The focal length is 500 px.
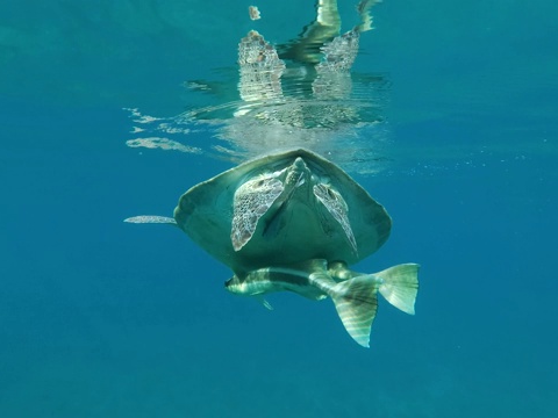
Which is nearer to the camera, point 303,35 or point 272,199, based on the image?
point 272,199

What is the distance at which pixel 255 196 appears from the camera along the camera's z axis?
4466 millimetres

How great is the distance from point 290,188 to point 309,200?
0.26m

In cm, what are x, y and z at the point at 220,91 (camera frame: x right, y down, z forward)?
(-155, -313, 1346)

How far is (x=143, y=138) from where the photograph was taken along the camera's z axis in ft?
75.6

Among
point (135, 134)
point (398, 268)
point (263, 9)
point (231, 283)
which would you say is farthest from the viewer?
point (135, 134)

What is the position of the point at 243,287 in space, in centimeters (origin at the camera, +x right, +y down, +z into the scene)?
(-34, 76, 491)

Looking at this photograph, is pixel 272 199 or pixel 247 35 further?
pixel 247 35

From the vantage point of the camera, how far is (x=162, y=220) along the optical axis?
289 inches

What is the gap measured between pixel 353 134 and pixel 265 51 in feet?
26.2

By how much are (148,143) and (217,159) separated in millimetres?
3271

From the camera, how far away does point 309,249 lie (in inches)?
198

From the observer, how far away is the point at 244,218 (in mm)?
4258

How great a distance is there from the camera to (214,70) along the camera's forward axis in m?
12.3

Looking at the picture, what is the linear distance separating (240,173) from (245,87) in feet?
25.5

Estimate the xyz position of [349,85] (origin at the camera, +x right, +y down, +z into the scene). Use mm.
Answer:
(1782, -3140, 12715)

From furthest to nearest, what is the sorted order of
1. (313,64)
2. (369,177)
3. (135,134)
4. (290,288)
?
(369,177)
(135,134)
(313,64)
(290,288)

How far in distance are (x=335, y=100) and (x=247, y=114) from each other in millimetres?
2766

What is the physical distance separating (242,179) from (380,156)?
19.5m

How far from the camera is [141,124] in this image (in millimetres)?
19779

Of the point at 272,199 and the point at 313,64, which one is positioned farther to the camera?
the point at 313,64

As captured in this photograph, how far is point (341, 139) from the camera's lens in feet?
60.8

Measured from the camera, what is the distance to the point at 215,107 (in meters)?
14.9
